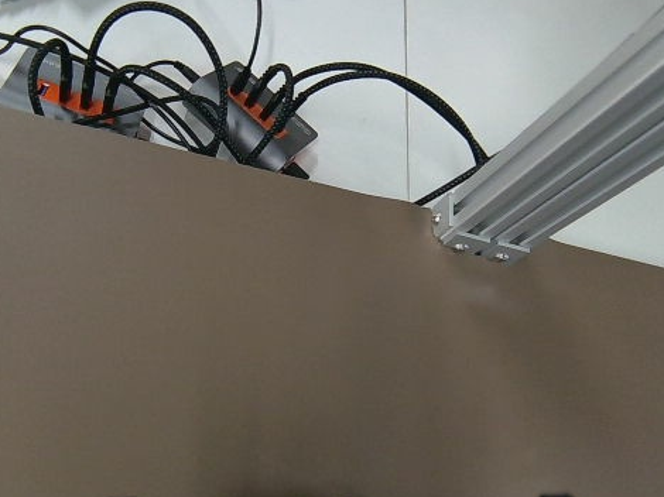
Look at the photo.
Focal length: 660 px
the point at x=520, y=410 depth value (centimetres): 43.4
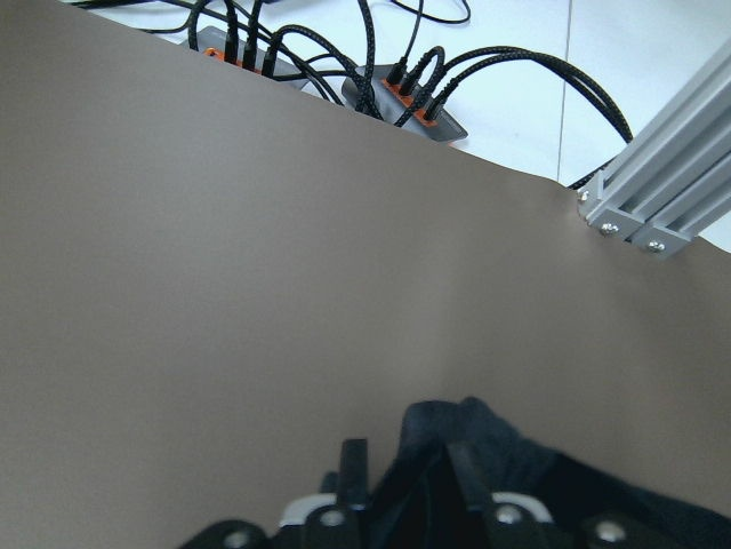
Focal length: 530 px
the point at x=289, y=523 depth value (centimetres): 12.0
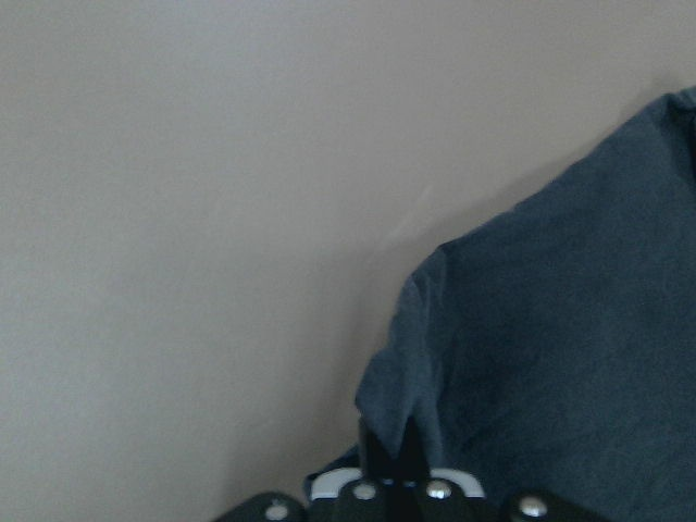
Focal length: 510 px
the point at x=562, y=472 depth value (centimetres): 19.3
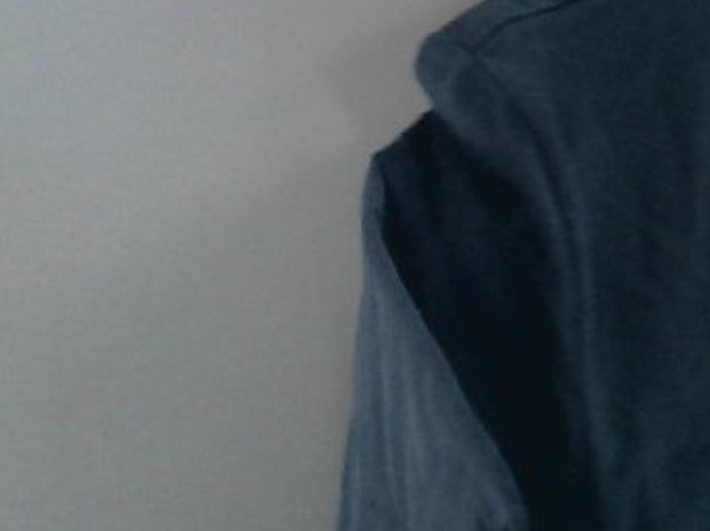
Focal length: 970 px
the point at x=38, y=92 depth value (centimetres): 23.5
